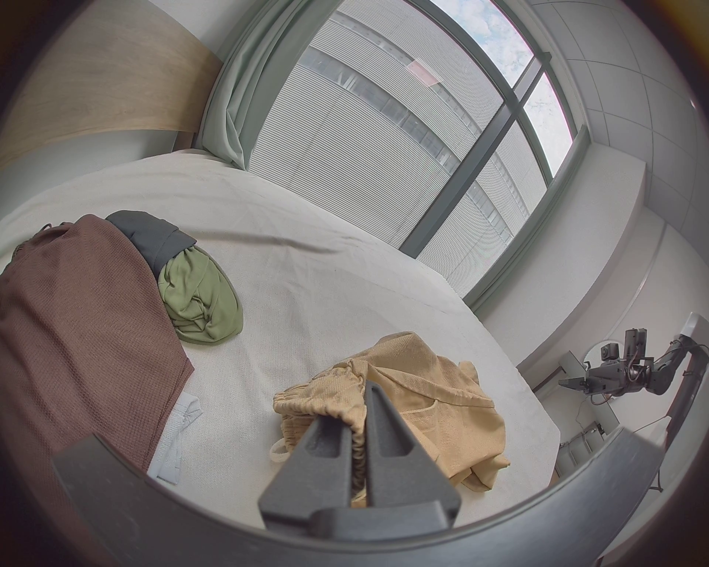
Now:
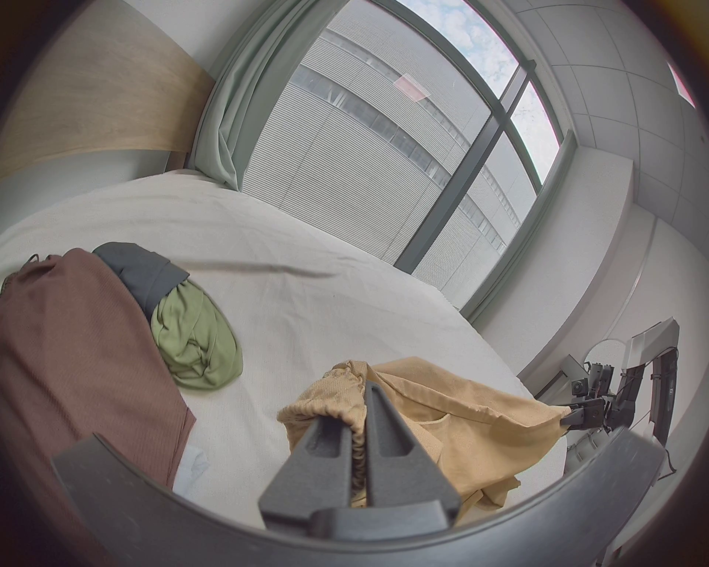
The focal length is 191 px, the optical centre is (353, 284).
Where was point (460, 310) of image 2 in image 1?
[463, 298]
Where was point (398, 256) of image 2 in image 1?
[404, 240]
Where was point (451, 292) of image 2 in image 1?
[455, 281]
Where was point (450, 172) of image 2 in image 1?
[460, 158]
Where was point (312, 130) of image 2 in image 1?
[320, 110]
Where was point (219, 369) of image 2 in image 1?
[220, 324]
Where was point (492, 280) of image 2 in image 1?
[497, 270]
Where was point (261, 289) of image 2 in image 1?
[264, 259]
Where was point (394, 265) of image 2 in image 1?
[399, 249]
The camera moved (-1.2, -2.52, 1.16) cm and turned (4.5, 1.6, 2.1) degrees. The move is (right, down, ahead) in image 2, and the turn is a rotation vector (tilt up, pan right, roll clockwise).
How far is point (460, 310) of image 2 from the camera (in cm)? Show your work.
Match in image 1: (463, 298)
Lens distortion: too large to triangulate
Estimated depth ≈ 186.8 cm
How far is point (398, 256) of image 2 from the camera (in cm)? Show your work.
Match in image 1: (404, 240)
Lens distortion: small
With the camera's turn undone = (404, 240) rotated by (-4.5, -1.6, -2.1) degrees = (396, 254)
Disparity in x = 396 - 398 = -2 px, too small to triangulate
Estimated depth ≈ 151.1 cm
